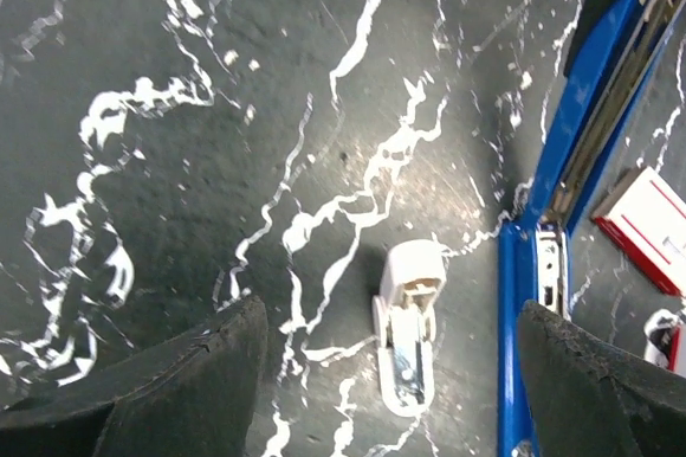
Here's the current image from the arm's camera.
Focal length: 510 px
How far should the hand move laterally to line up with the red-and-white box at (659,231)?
The left/right displacement of the red-and-white box at (659,231) relative to the tool tip is 146 millimeters right.

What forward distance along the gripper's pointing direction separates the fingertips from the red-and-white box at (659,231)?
The gripper's remaining advance to be level with the red-and-white box at (659,231) is 105 millimeters.

